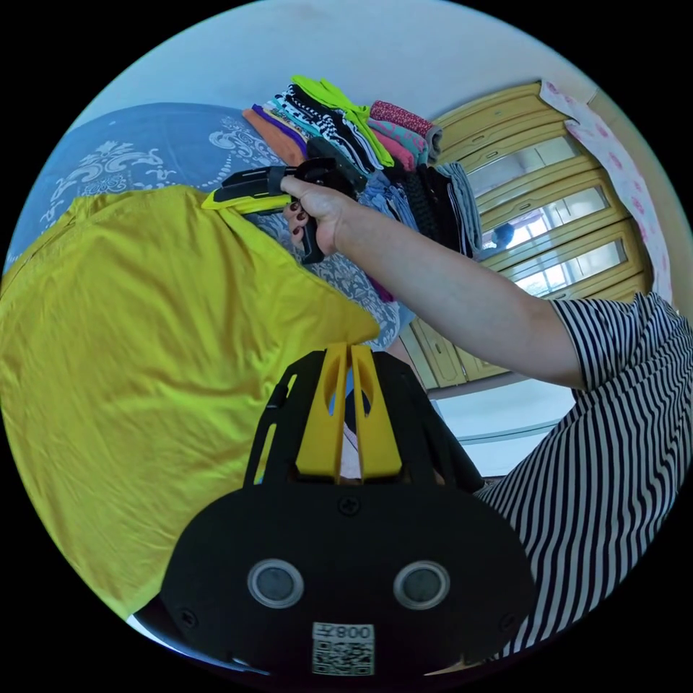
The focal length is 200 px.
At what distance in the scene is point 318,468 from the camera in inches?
2.40

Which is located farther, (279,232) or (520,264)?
(520,264)

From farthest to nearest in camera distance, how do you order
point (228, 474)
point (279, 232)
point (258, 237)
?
point (279, 232) → point (258, 237) → point (228, 474)

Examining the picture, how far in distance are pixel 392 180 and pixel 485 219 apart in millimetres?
1098

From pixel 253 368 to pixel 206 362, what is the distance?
82 millimetres

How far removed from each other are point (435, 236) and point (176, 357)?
1.39 metres

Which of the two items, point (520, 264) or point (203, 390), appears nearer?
point (203, 390)

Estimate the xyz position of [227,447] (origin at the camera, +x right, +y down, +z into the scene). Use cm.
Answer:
(-18.9, 14.8, 26.0)

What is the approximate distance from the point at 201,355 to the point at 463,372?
2663 mm

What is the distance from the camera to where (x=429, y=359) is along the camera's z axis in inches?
96.70

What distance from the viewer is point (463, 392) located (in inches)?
93.63

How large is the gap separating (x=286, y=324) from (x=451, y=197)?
1338 millimetres

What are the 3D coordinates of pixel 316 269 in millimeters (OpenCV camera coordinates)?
(-96, -238, 557)

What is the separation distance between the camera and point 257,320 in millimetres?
357

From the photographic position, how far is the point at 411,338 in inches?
95.72

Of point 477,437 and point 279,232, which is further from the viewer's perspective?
point 477,437

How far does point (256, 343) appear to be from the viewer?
0.34m

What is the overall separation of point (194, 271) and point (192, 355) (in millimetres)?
156

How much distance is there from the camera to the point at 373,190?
3.626ft

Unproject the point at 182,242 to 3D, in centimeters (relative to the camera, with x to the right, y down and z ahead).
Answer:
(-31.4, -20.6, 27.0)

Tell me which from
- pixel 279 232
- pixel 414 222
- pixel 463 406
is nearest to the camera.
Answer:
pixel 279 232

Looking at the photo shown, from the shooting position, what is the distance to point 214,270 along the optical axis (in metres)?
0.31

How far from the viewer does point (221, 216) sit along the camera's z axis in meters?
0.34
